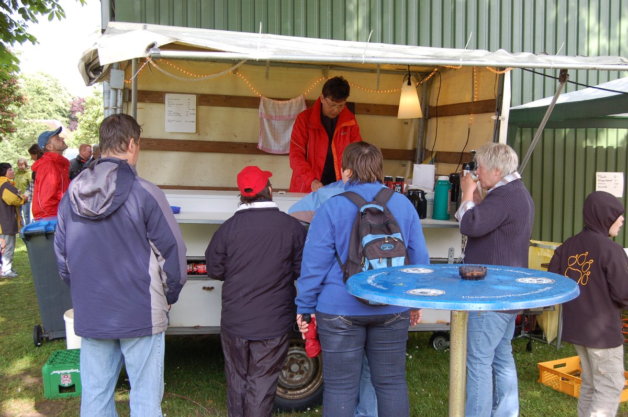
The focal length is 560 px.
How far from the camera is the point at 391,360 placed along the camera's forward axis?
9.07ft

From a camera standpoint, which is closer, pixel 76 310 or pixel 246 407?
pixel 76 310

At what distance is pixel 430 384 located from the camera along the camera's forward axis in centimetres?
440

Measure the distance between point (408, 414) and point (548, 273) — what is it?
988 millimetres

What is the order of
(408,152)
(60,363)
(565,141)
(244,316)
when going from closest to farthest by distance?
(244,316), (60,363), (408,152), (565,141)

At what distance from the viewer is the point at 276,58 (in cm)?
303

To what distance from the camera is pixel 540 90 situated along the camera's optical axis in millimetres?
8141

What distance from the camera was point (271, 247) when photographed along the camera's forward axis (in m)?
3.14

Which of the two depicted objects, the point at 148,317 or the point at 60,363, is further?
the point at 60,363

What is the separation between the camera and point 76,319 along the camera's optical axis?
262 cm

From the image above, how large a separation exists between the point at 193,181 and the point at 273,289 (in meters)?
3.30

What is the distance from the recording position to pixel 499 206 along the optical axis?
2.99m

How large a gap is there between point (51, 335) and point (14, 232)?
391cm

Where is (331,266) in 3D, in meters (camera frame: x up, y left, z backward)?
(-0.29, -0.09, -2.76)

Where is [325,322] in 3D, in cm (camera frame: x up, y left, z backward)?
(-56, -6, -274)

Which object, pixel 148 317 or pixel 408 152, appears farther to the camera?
pixel 408 152

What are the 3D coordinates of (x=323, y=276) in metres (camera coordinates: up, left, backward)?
(-0.33, -0.05, -2.74)

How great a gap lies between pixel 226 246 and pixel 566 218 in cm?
668

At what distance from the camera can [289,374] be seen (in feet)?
12.4

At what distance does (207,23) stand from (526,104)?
4118mm

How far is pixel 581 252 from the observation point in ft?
10.6

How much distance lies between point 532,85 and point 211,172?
4941 millimetres

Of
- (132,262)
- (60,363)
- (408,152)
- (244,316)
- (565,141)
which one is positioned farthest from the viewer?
(565,141)
